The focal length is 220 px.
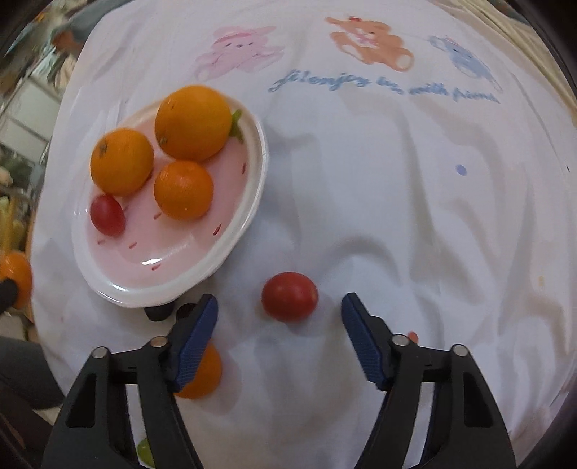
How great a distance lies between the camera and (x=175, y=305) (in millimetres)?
142

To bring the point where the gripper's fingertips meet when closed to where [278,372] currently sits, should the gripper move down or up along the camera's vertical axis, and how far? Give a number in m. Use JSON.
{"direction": "down", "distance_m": 0.043}

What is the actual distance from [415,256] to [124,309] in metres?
0.220

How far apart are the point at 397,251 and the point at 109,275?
213mm

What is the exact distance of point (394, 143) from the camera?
0.140 m

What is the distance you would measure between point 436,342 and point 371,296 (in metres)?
0.057

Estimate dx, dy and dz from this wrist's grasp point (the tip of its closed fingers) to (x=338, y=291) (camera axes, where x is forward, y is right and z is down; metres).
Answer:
(-0.002, 0.034, -0.006)

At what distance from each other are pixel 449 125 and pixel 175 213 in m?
0.236

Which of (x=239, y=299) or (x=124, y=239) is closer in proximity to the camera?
(x=239, y=299)

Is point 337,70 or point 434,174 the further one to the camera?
point 337,70

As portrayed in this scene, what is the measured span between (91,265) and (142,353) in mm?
131

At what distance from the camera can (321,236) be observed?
136 mm

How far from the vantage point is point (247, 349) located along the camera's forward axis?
0.127 m

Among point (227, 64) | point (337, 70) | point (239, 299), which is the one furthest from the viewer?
point (227, 64)

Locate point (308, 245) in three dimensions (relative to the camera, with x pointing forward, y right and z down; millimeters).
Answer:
(137, 18, 3)

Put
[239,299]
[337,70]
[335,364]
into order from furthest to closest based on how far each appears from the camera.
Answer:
1. [337,70]
2. [239,299]
3. [335,364]

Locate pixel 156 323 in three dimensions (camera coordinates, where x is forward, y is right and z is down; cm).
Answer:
(14.0, -9.2, 6.2)

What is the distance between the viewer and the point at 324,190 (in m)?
0.140

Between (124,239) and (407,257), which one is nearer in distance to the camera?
(407,257)

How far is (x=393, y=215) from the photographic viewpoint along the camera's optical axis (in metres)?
0.131

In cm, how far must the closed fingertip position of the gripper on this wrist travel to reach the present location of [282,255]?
2.8

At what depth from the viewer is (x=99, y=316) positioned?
0.142 metres

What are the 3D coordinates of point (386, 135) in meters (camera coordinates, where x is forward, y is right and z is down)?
(0.142, 0.082, -0.080)

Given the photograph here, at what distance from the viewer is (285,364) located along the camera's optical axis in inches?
4.63

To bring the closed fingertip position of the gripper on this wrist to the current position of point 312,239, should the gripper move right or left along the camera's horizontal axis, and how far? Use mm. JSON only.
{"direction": "right", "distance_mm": 19}

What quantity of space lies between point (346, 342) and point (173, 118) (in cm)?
18.1

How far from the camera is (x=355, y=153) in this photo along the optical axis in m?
0.143
